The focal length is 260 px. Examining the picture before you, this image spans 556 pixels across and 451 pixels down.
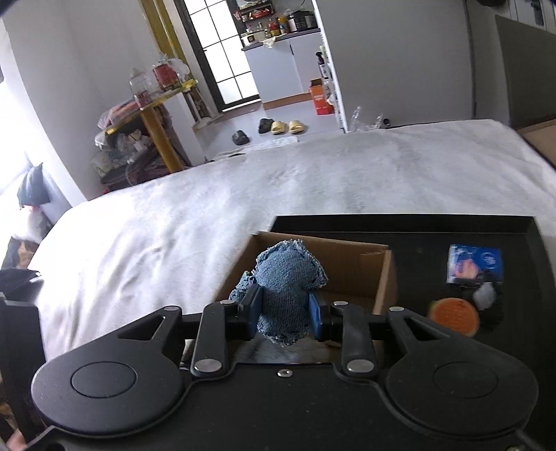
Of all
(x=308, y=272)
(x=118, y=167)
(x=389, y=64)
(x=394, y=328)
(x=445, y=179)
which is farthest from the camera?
(x=118, y=167)

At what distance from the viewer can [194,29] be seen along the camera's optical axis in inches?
89.77

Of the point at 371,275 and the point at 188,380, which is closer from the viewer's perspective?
the point at 188,380

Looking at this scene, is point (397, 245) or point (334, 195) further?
point (334, 195)

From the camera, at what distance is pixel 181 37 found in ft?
7.589

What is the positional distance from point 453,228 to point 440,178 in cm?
16.0

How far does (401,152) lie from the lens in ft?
1.672

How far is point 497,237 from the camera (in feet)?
0.887

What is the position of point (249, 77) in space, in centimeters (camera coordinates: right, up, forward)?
(-43.0, 182.2, 271.7)

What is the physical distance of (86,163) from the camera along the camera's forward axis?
1224 millimetres

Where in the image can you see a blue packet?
[474,262]

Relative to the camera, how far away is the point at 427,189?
0.404 meters

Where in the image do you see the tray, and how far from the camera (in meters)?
(400, 226), 0.331 meters

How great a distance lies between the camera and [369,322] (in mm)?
83

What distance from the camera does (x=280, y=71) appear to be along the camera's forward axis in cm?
226.2

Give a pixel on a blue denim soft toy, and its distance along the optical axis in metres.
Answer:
[285, 281], 0.126 metres

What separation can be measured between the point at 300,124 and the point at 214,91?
1.705m

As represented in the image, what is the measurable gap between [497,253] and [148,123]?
1303 millimetres

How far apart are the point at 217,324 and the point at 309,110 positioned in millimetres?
2357

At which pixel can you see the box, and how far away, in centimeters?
(348, 264), 25.3 centimeters

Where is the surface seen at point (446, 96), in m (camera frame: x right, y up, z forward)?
(0.993, 0.816, 1.215)
